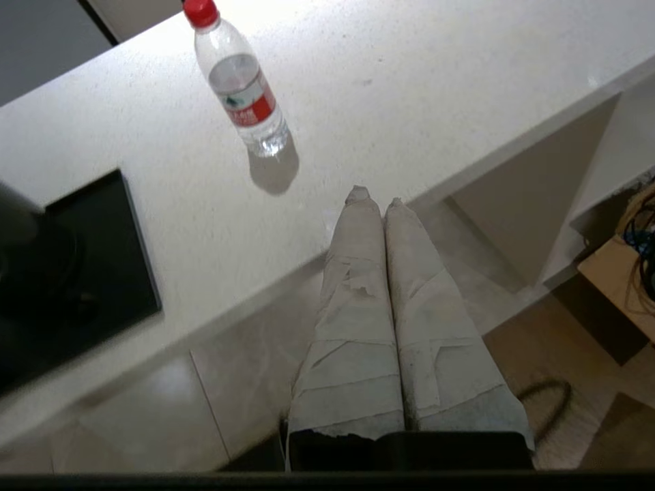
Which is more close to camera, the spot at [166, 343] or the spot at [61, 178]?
the spot at [166, 343]
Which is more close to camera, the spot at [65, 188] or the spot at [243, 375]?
the spot at [65, 188]
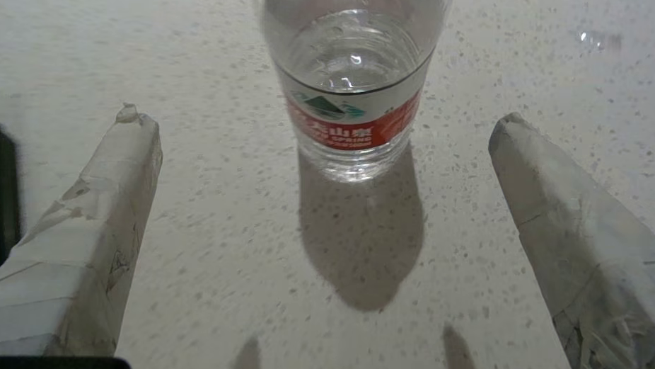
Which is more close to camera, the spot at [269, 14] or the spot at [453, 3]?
the spot at [269, 14]
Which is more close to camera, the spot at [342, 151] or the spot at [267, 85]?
the spot at [342, 151]
